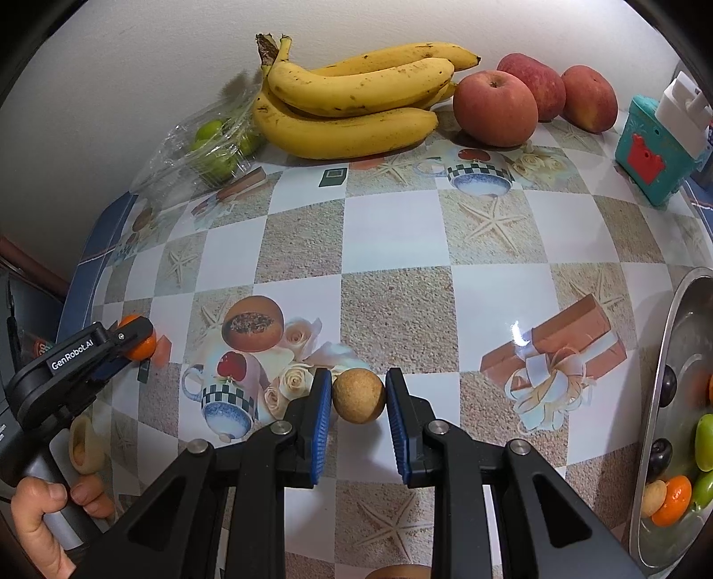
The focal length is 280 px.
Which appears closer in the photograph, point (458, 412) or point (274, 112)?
point (458, 412)

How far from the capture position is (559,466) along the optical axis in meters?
0.10

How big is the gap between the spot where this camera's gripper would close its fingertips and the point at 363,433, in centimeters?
3.3

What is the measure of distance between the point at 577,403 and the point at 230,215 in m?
0.30

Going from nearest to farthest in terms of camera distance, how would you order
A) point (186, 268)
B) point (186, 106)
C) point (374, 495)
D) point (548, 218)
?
point (374, 495) → point (548, 218) → point (186, 268) → point (186, 106)

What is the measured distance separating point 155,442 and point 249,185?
0.832 feet

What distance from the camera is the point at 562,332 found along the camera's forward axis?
4.87 inches

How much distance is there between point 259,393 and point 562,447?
18.5 centimetres

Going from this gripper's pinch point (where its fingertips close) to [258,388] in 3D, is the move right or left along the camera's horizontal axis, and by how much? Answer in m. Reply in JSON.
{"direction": "left", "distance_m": 0.062}

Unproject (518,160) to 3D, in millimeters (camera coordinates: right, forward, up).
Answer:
(132, 169, 118)

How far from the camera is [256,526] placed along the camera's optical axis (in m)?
0.04

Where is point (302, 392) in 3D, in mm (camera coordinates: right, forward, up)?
(-31, 152, -50)

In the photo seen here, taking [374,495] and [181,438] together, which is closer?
[374,495]

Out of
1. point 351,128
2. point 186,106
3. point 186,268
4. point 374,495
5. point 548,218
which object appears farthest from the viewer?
point 186,106

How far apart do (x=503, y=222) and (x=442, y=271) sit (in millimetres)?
57

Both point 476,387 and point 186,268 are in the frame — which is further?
point 186,268

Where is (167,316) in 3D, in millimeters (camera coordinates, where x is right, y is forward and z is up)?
(-169, 204, -9)

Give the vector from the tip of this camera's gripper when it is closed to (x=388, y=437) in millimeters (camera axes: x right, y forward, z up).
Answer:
(17, 4, -33)

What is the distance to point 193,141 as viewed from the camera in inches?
11.07

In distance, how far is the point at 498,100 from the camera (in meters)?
0.14

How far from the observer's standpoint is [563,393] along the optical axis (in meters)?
0.11

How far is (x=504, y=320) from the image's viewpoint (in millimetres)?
136

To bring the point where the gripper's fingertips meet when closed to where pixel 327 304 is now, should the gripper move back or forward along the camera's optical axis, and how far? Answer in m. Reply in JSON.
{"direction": "forward", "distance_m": 0.037}

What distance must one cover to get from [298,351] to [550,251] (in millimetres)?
172

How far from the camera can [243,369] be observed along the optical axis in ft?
0.55

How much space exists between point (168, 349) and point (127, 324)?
46mm

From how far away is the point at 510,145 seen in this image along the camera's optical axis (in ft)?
0.55
